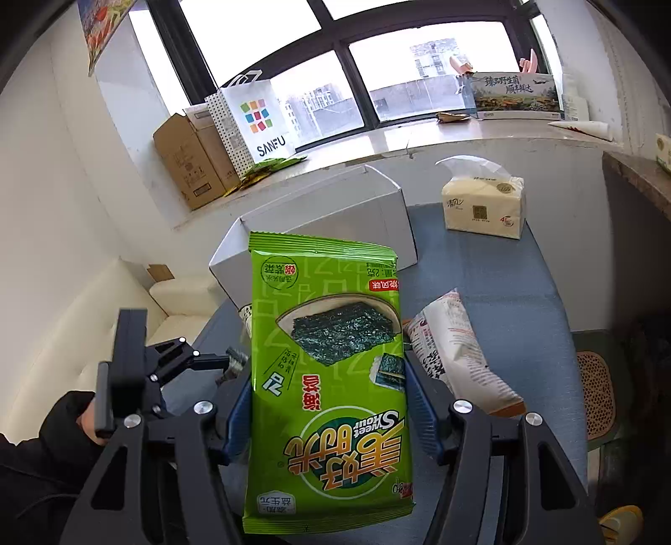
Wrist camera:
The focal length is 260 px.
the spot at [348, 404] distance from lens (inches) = 4
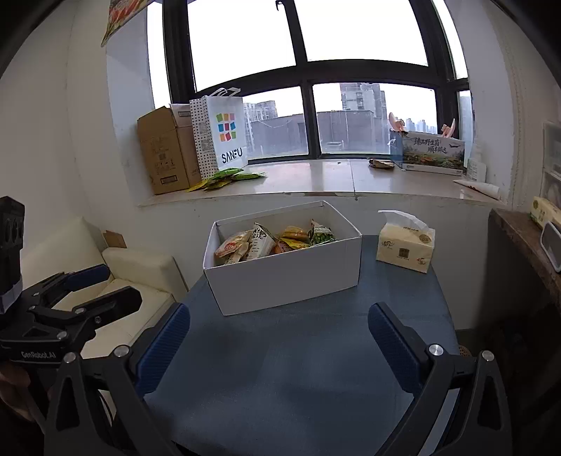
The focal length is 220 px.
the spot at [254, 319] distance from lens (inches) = 15
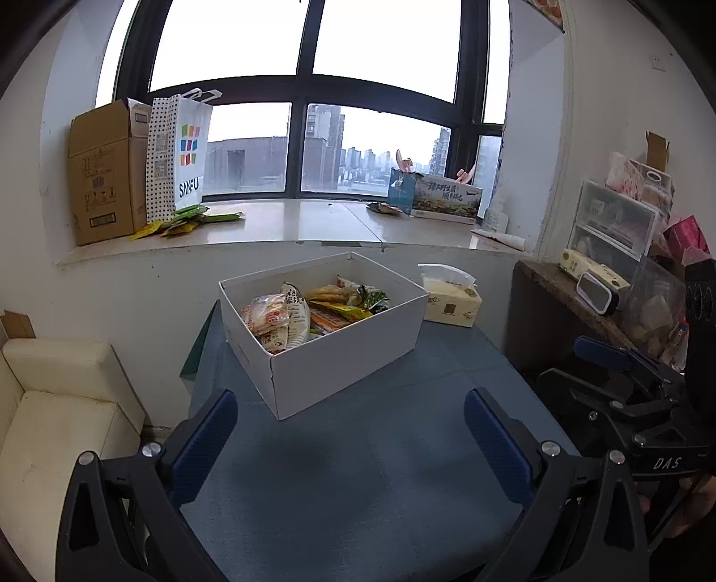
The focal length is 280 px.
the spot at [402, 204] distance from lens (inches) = 38
